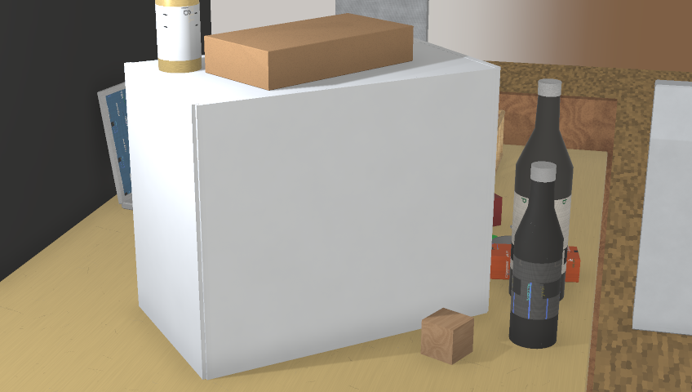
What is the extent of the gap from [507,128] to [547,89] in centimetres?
78.5

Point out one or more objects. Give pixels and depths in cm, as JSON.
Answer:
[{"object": "bottle", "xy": [537, 265], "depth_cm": 138.1}]

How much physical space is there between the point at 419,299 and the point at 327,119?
287mm

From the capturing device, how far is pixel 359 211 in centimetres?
137.0

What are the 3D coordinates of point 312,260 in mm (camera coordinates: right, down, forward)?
(-41, 77, 1359)

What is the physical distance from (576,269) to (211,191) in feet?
1.950

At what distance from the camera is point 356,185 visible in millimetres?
1357

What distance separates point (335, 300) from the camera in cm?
139.2

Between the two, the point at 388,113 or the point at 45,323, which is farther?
the point at 45,323

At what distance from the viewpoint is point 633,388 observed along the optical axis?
8.832ft

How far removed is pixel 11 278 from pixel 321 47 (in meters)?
0.607

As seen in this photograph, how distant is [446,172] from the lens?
55.75 inches

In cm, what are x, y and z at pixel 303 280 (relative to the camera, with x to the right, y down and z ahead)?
(-5.0, 10.1, 136.2)

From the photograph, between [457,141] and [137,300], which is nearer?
[457,141]

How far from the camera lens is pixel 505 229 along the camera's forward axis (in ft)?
5.940

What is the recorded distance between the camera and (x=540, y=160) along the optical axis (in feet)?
4.867

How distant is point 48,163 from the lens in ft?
5.631

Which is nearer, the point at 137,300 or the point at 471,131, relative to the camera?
the point at 471,131
